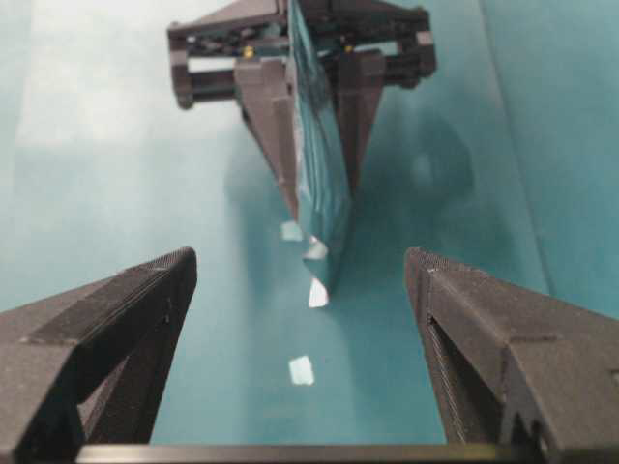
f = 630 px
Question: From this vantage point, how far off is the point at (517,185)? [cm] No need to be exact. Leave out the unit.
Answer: 39

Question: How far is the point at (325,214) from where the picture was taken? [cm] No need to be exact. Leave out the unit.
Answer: 24

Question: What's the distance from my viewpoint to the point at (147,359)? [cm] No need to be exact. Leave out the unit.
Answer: 13

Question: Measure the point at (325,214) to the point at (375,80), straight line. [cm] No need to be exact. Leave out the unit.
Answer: 12

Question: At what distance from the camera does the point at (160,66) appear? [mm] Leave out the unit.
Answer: 431

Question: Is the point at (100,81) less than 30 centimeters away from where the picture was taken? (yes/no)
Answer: No.

